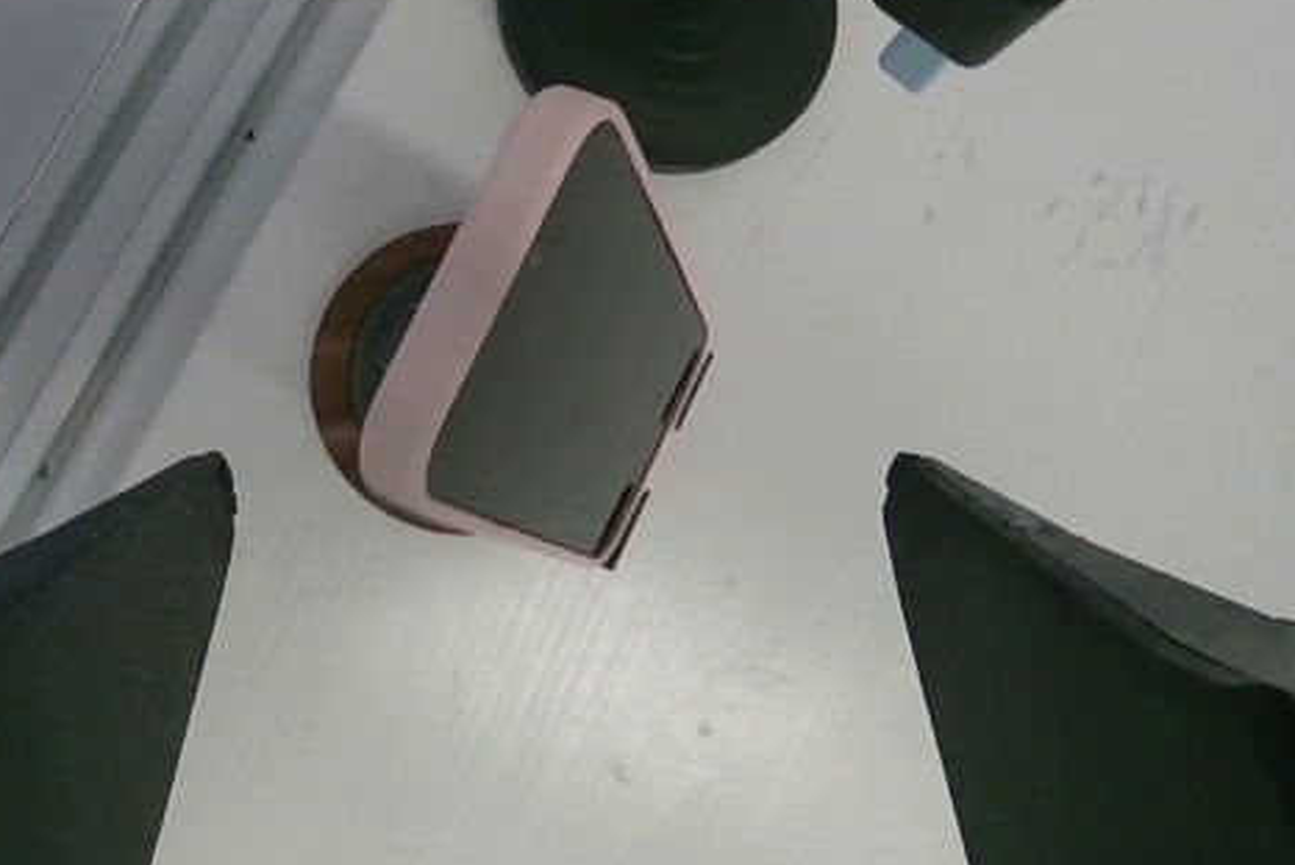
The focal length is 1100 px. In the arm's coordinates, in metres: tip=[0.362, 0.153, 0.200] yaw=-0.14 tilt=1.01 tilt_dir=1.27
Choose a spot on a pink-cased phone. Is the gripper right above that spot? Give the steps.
Pink-cased phone: pixel (559, 120)
Going straight down, the gripper lands at: (507, 478)
Offset right in the image: about 0.002 m
Offset up in the image: about 0.053 m
Image right, in the arm's axes = (cos(yaw), sin(yaw)) = (cos(-0.14), sin(-0.14)) = (0.990, -0.140)
Image up, in the arm's axes = (-sin(yaw), cos(yaw)) = (0.140, 0.990)
Move = offset right * image right + offset up * image up = 0.002 * (0.990, -0.140) + 0.053 * (0.140, 0.990) = (0.009, 0.052) m
Target = tip + move = (0.362, 0.153) + (0.009, 0.052) = (0.371, 0.205) m
Distance to move = sqrt(0.009^2 + 0.052^2) = 0.053 m
Lined up (within 0.02 m)? 0.053 >= 0.02, so no
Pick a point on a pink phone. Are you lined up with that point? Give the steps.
Pink phone: pixel (518, 337)
Going straight down, the gripper lands at: (507, 478)
Offset right in the image: about -0.002 m
Offset up in the image: about 0.022 m
Image right, in the arm's axes = (cos(yaw), sin(yaw)) = (cos(-0.14), sin(-0.14)) = (0.990, -0.140)
Image up, in the arm's axes = (-sin(yaw), cos(yaw)) = (0.140, 0.990)
Move = offset right * image right + offset up * image up = -0.002 * (0.990, -0.140) + 0.022 * (0.140, 0.990) = (0.001, 0.022) m
Target = tip + move = (0.362, 0.153) + (0.001, 0.022) = (0.363, 0.175) m
Distance to move = sqrt(0.001^2 + 0.022^2) = 0.022 m
Lined up (within 0.02 m)? 0.022 >= 0.02, so no
